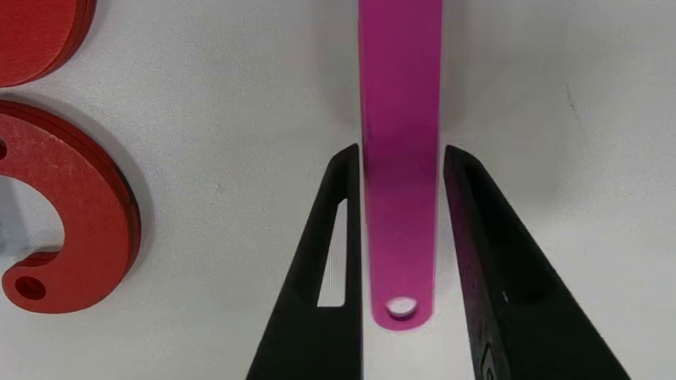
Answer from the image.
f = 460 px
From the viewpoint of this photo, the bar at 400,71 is 10.3 centimetres away.
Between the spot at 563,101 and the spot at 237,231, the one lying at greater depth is the spot at 237,231.
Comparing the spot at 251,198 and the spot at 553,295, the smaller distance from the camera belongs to the spot at 553,295.
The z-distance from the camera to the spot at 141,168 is 14.3 centimetres.
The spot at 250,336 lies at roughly 16.9 centimetres from the camera.
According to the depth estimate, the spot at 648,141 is 12.4 centimetres from the camera.
